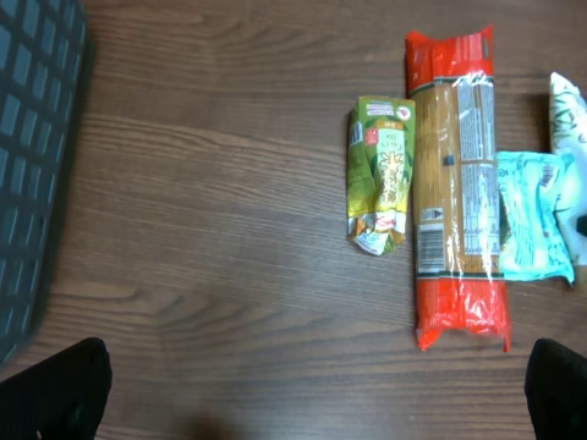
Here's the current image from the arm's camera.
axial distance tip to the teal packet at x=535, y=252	243 millimetres
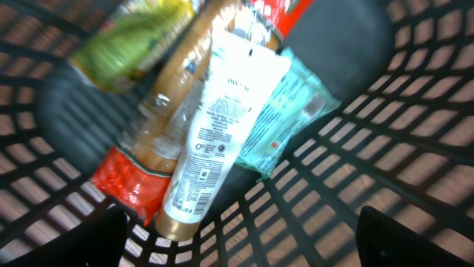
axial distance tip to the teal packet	178 millimetres
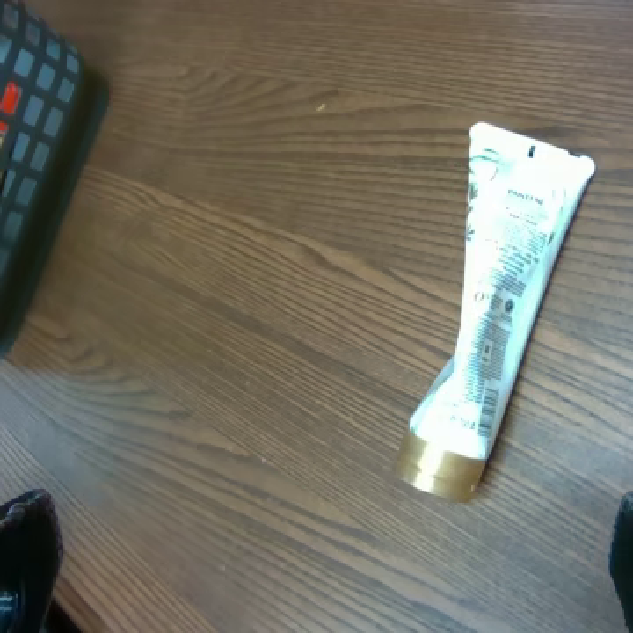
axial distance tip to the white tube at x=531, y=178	246 millimetres
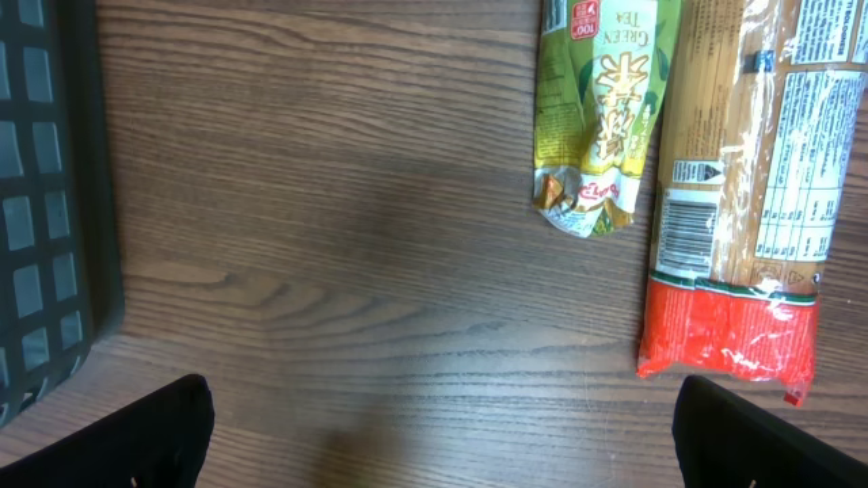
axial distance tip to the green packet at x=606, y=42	135 millimetres
